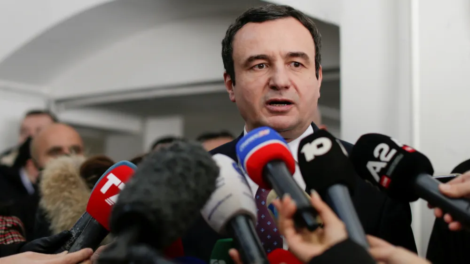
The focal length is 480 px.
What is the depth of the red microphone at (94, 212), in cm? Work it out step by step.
Edge pixels: (127, 160), (76, 251)
Actual span across the line of sight ≈ 17.4 cm
Span in the image = sqrt((127 - 76)^2 + (251 - 160)^2) = 104 px
Distance from the camera = focal length * actual span / span in the image = 480 * 17.4 / 104 = 80.3 cm
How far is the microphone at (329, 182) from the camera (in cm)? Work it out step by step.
Edge pixels: (320, 129), (359, 245)
Actual span across the line of sight ≈ 17.0 cm
Span in the image = sqrt((359 - 320)^2 + (245 - 129)^2) = 122 px
Distance from the camera = focal length * actual span / span in the image = 480 * 17.0 / 122 = 66.9 cm
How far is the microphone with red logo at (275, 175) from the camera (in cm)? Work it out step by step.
Edge pixels: (249, 132), (314, 230)
Actual span across the line of sight ≈ 16.6 cm
Span in the image = sqrt((314 - 249)^2 + (230 - 132)^2) = 118 px
Distance from the camera = focal length * actual span / span in the image = 480 * 16.6 / 118 = 67.5 cm
